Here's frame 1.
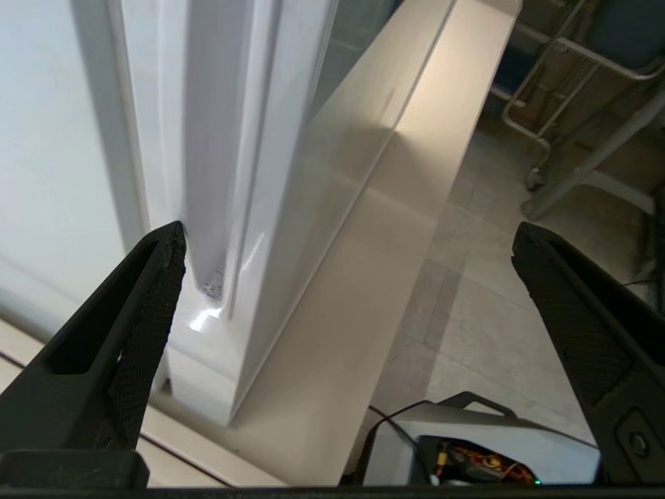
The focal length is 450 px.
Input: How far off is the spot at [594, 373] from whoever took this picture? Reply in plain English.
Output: I'd say 10.4 centimeters.
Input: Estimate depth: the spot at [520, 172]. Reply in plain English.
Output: 209.4 centimeters from the camera.
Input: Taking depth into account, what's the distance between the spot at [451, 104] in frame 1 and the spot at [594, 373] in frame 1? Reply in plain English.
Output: 56.2 centimeters or so.
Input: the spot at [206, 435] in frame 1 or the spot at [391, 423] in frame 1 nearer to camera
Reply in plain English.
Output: the spot at [206, 435] in frame 1
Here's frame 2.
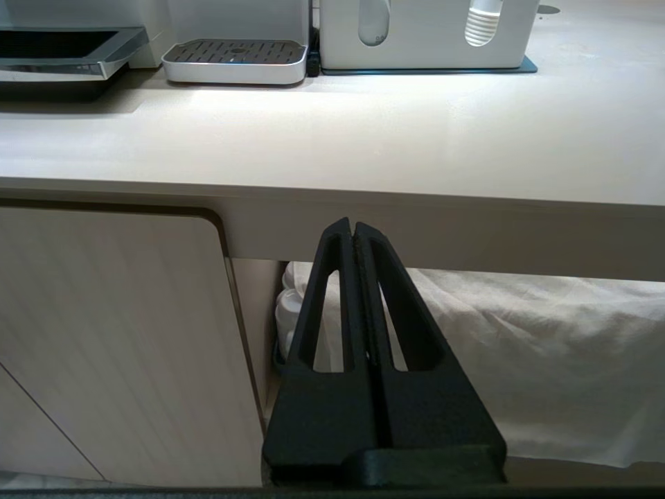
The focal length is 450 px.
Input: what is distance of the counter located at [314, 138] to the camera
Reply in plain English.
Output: Looks like 49.3 centimeters.
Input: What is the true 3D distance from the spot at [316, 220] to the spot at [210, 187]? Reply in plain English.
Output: ~10.7 centimeters
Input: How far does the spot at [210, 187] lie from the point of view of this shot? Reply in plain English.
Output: 42.8 centimeters, roughly.
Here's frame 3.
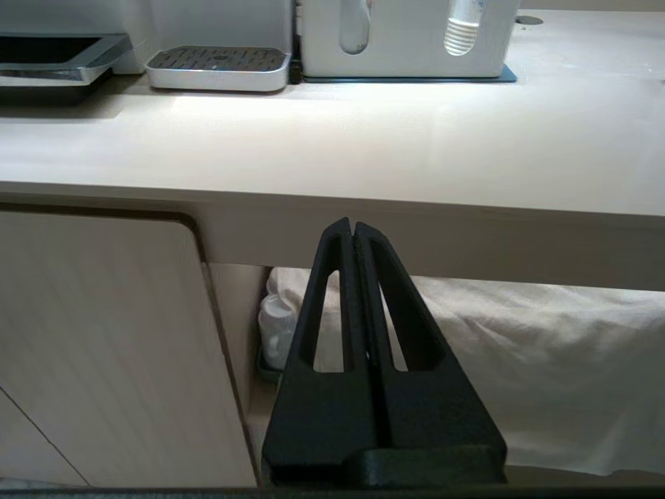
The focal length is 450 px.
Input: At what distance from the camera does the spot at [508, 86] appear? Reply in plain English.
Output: That's 62.6 centimeters.
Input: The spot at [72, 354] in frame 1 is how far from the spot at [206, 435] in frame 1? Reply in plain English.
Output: Just about 24.3 centimeters.
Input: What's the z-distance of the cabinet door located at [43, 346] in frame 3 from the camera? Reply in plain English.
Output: Close to 63.1 centimeters.
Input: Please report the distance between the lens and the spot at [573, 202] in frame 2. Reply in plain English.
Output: 41.5 centimeters.
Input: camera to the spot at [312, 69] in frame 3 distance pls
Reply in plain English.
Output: Looks like 62.4 centimeters.
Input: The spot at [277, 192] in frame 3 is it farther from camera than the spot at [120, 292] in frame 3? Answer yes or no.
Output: No
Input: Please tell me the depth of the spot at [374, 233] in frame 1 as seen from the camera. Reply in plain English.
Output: I'd estimate 44.7 centimeters.
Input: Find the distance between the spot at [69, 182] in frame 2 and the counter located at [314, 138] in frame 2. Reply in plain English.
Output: That's roughly 25.3 centimeters.
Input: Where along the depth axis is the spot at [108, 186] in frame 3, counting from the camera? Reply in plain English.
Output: Maybe 43.3 centimeters.
